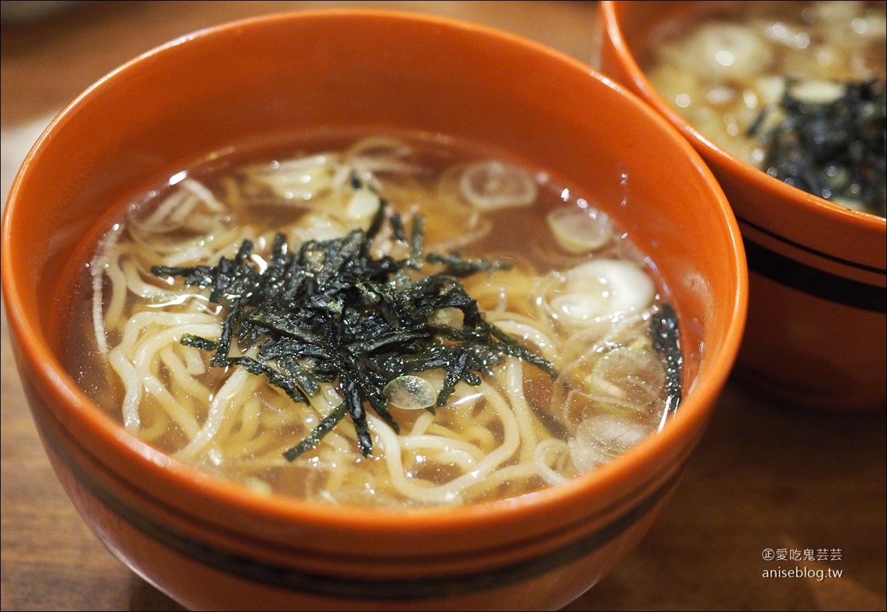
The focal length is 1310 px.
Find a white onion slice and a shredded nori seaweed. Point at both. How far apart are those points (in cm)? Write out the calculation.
White onion slice: at (603, 291), depth ~ 24.9 cm
Shredded nori seaweed: at (350, 320), depth ~ 22.4 cm
Gap across the image ~ 4.6 cm
Depth gap = 24.9 - 22.4 = 2.5 cm
Straight-line distance = sqrt(gap across the image**2 + depth gap**2) = sqrt(4.6**2 + 2.5**2) = 5.2 cm
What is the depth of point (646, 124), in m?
0.235
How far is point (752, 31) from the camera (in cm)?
32.7
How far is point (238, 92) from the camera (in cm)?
25.6
